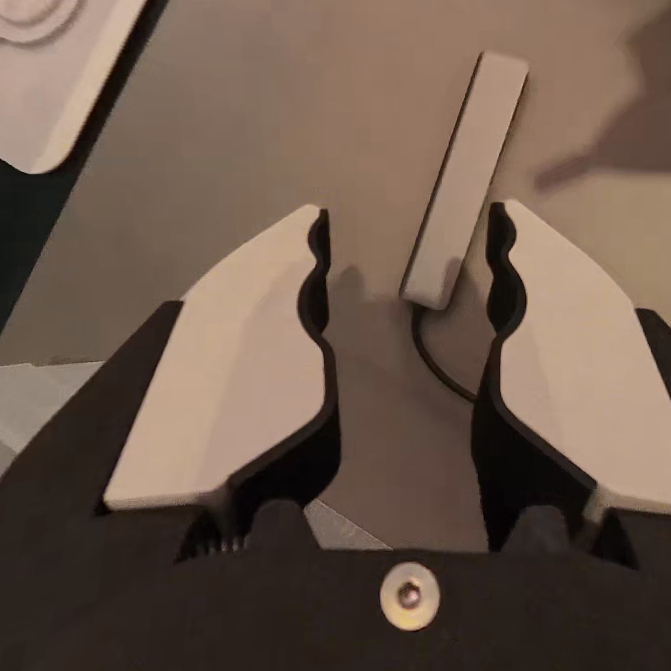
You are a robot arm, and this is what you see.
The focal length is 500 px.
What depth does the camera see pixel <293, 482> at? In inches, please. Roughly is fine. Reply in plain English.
Pixel <293, 482> sits about 3 inches away.
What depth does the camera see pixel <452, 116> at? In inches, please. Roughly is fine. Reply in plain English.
Pixel <452, 116> sits about 10 inches away.
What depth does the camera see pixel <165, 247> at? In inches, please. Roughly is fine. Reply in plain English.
Pixel <165, 247> sits about 13 inches away.
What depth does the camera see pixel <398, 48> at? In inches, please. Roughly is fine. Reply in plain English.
Pixel <398, 48> sits about 10 inches away.
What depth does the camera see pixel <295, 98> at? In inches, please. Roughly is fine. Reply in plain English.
Pixel <295, 98> sits about 11 inches away.
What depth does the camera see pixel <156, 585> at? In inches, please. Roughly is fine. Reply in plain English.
Pixel <156, 585> sits about 2 inches away.
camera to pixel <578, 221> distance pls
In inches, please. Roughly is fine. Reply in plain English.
Somewhere near 9 inches.
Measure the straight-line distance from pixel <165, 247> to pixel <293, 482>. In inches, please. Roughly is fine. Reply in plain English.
They're about 11 inches apart.
